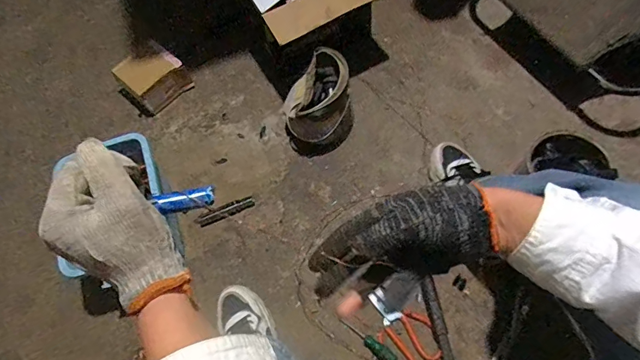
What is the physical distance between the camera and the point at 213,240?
88.7 cm

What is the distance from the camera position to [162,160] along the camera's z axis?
3.164 feet

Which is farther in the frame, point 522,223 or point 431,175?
point 431,175

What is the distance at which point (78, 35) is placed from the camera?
1.185 meters

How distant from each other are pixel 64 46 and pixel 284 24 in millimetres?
717

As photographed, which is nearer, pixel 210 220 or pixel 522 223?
pixel 522 223

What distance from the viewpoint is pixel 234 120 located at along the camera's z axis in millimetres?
1009

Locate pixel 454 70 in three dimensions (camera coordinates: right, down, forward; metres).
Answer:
(0.321, -0.260, 0.994)

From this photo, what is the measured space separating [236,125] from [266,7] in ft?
0.929

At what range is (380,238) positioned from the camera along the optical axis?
34.7 cm

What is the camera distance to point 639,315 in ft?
1.016

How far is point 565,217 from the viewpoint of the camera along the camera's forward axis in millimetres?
337

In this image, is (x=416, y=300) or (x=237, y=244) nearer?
(x=416, y=300)

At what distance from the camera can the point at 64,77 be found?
3.721 feet

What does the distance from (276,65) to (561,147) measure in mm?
678

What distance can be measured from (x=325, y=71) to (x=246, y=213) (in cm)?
34.6

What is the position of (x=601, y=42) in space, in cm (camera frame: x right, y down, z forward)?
(58.4, -28.6, 86.9)

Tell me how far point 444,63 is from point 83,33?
1001mm

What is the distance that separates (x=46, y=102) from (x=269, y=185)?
680 mm

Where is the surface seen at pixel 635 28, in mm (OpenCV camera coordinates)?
(621, -299, 824)

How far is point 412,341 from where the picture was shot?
0.770 meters

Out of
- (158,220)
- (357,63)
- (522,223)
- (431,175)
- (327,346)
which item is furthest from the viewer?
(357,63)

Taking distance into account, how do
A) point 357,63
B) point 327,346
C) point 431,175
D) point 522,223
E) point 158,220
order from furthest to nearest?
point 357,63 > point 431,175 > point 327,346 > point 522,223 > point 158,220
